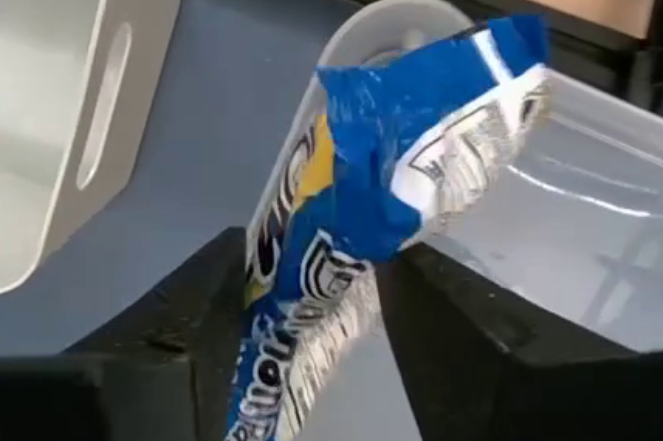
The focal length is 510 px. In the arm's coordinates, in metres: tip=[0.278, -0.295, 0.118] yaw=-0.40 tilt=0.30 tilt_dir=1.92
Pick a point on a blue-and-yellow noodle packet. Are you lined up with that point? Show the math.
Blue-and-yellow noodle packet: at (378, 188)
Where the gripper would land: (326, 254)
Gap right in the image ≈ 0.012 m
Gap up in the image ≈ 0.019 m
Image right, in the arm's axes = (cos(yaw), sin(yaw)) = (cos(-0.40), sin(-0.40)) = (0.921, -0.389)
Image up, in the arm's axes = (-sin(yaw), cos(yaw)) = (0.389, 0.921)
Move = gap right × image right + gap up × image up = 0.012 × (0.921, -0.389) + 0.019 × (0.389, 0.921) = (0.018, 0.013) m
New position = tip + move = (0.278, -0.295) + (0.018, 0.013) = (0.296, -0.282) m
Length of the move = √(0.018² + 0.013²) = 0.022 m
Lined up (within 0.02 m)? 0.022 ≥ 0.02, so no
